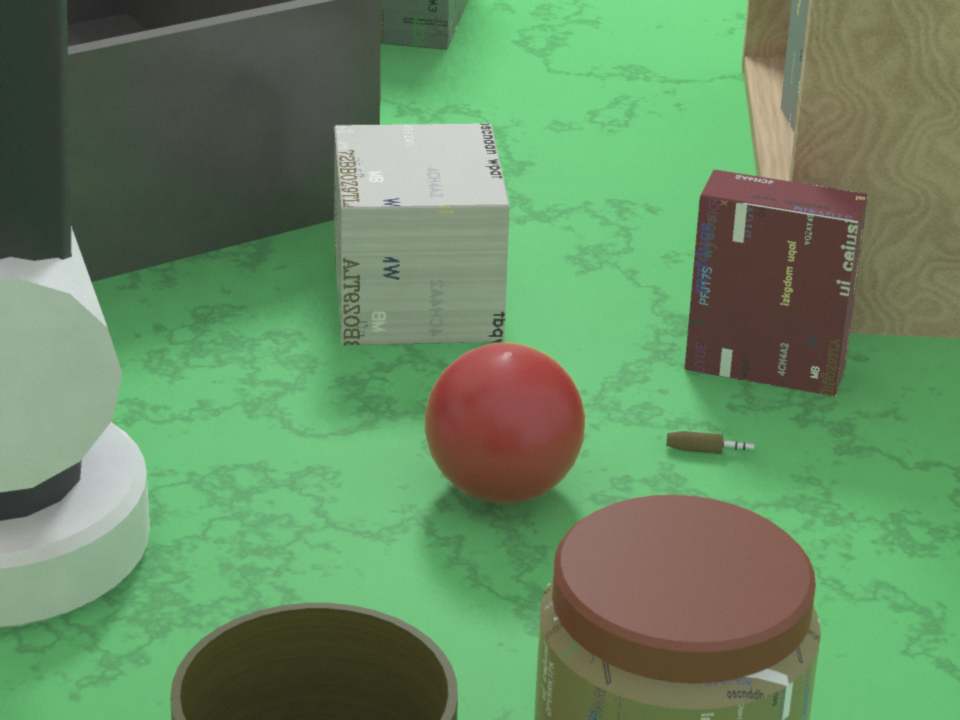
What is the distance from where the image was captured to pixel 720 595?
669 millimetres

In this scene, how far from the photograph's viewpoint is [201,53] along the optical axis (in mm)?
1084

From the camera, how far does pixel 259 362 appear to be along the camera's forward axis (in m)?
1.050

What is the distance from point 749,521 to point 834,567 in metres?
0.236

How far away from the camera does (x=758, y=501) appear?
96.6 cm

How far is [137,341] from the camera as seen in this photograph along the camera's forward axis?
1.063 m

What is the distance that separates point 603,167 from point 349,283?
0.235 metres

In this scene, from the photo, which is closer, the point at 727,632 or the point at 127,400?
the point at 727,632

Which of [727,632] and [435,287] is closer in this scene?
[727,632]

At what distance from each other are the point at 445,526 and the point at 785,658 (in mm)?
294

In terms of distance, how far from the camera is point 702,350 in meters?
1.047

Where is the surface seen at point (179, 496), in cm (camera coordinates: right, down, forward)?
(-12.5, 5.7, 95.6)

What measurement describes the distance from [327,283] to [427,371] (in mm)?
94

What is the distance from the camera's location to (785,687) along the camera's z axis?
665 millimetres

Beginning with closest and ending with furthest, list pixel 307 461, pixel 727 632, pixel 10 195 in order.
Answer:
pixel 727 632, pixel 10 195, pixel 307 461

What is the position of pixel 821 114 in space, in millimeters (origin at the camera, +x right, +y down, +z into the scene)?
(154, -111, 1032)

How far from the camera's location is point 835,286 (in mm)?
1011

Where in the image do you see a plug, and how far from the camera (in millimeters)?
(704, 442), 991 millimeters

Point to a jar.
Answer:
[677,616]
